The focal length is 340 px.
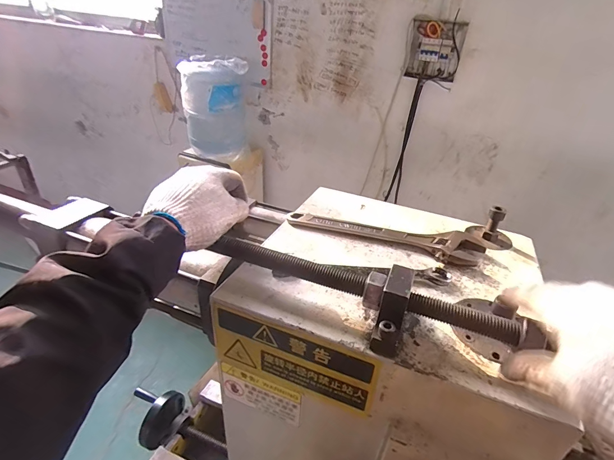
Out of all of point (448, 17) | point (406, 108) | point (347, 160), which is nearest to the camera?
point (448, 17)

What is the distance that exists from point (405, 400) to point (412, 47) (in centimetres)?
137.3

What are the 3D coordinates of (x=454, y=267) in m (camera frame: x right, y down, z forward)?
(0.204, 0.052, 0.465)

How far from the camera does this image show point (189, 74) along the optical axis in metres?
1.455

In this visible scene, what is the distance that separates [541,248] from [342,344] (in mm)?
1453

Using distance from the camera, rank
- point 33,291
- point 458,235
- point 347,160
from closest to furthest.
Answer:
point 33,291 < point 458,235 < point 347,160

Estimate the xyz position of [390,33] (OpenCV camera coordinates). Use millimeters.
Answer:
(345, -805, 1389)

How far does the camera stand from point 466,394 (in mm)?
315

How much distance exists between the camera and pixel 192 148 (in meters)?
1.666

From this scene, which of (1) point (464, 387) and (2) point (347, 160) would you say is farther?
(2) point (347, 160)

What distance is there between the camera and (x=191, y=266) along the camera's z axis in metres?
0.504

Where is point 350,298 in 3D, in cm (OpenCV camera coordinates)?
(5.2, 8.1, 40.6)

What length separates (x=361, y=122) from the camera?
157.5 centimetres

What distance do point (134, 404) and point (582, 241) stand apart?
2.053 meters

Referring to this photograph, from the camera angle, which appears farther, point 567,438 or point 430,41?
point 430,41

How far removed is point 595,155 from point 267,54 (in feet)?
4.774

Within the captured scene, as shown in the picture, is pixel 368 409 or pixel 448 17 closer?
pixel 368 409

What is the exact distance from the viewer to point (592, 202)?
52.14 inches

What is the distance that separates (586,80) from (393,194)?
0.838 m

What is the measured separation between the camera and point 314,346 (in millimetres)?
370

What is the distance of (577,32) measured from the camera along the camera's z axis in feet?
3.843

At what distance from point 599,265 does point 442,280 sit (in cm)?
138.8

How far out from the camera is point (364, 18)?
141.8 cm
